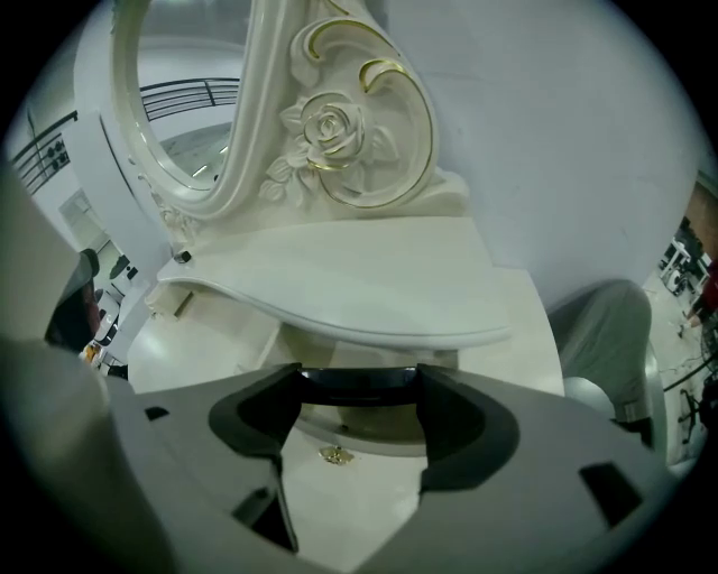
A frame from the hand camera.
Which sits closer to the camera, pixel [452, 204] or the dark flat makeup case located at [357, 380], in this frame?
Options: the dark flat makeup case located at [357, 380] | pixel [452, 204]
the dark flat makeup case located at [357, 380]
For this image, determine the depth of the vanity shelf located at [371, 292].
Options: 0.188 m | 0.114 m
0.114 m
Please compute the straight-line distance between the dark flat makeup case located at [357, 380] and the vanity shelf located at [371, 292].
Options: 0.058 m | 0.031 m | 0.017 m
0.058 m
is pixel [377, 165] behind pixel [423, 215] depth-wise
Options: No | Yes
No
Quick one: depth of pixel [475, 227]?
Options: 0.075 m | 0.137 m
0.137 m
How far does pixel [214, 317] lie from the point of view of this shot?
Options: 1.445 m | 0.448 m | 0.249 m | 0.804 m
0.249 m
